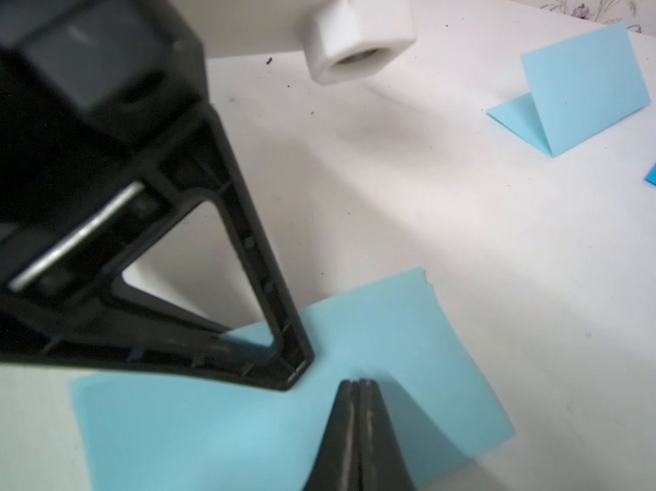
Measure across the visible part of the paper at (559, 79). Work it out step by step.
Real size ≈ 6.1 cm
Endpoints: (548, 46), (580, 141)
Size in pixels = √((580 − 548)² + (141 − 46)²) = 100 px
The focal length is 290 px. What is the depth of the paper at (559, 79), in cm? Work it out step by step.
Distance = focal length × real size / size in pixels = 290 × 6.1 / 100 = 17.7 cm
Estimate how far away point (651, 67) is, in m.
0.267
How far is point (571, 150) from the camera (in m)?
0.187
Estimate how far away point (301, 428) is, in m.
0.095
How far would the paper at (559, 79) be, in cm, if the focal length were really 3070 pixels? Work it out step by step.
Distance = focal length × real size / size in pixels = 3070 × 6.1 / 100 = 187.3 cm
